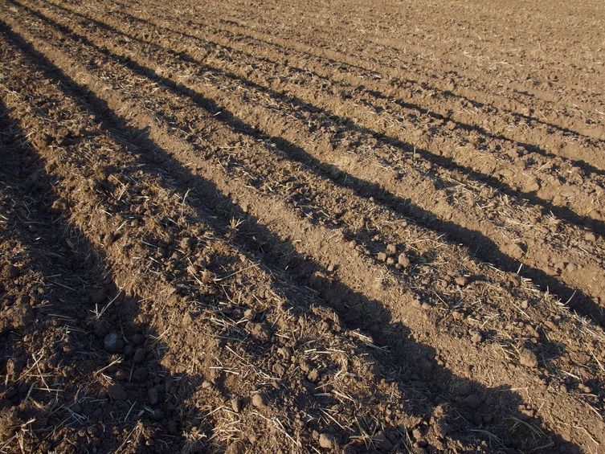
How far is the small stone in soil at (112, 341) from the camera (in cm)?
318.0
